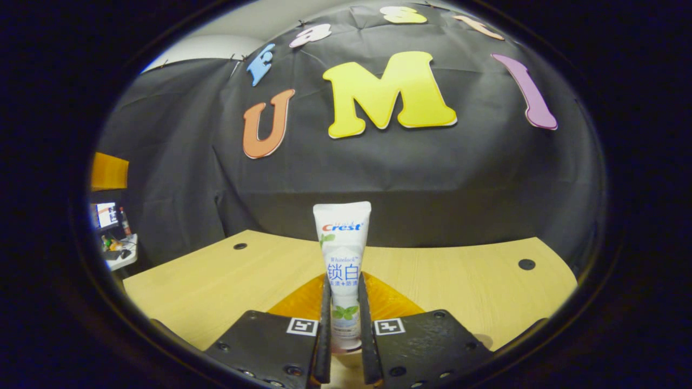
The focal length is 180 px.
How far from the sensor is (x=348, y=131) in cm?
44.2

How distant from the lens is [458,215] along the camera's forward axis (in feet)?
1.185

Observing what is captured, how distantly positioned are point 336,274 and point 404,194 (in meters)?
0.333

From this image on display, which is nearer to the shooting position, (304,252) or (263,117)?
(304,252)

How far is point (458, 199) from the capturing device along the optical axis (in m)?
0.352

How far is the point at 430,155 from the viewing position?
36.3 centimetres

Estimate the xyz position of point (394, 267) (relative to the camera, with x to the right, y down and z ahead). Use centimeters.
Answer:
(10.3, 16.7, 34.0)

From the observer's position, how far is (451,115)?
1.033 feet

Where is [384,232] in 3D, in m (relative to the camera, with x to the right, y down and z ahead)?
(0.101, 0.099, 0.448)

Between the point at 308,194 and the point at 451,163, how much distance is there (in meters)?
0.405

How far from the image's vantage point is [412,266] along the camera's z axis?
1.082ft

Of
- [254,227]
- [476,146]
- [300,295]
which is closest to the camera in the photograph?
[300,295]

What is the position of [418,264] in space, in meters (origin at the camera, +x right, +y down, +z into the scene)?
(0.157, 0.162, 0.333)

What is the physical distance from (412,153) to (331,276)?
1.197 ft

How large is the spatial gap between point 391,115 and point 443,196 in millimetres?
262

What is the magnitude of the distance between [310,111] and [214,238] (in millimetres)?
824

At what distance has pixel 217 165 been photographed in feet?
2.214

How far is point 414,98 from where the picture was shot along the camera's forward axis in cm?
34.5

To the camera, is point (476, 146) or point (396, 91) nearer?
point (476, 146)

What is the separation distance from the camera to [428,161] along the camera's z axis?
1.205ft

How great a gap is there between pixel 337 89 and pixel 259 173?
1.412 ft

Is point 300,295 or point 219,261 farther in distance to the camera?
point 219,261

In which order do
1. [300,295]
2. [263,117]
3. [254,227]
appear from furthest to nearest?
[254,227] > [263,117] > [300,295]
